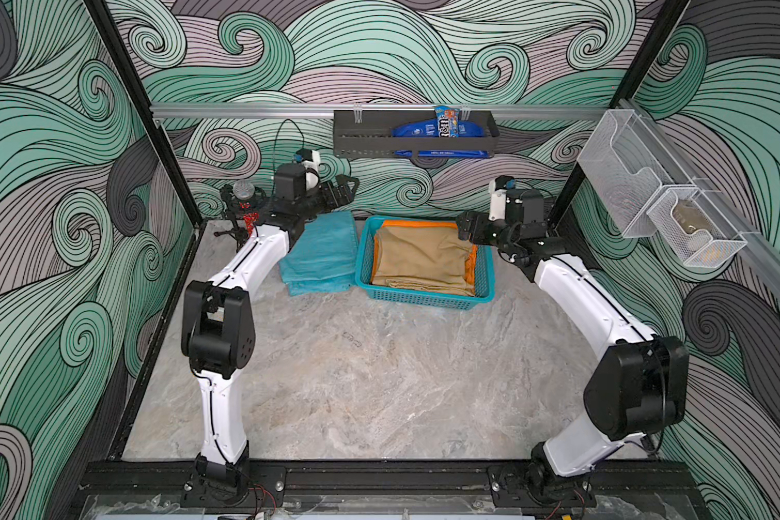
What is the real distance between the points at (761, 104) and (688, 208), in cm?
19.1
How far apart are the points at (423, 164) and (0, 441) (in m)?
1.088
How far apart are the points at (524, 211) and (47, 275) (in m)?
0.858
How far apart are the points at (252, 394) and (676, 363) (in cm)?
78.3
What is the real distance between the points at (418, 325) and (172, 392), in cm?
61.7
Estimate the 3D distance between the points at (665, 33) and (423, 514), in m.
1.125
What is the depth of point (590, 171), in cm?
95.9
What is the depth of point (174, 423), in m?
0.832
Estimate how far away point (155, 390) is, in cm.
88.4
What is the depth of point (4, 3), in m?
0.602
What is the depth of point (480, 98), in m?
0.968
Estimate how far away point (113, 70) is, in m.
0.868
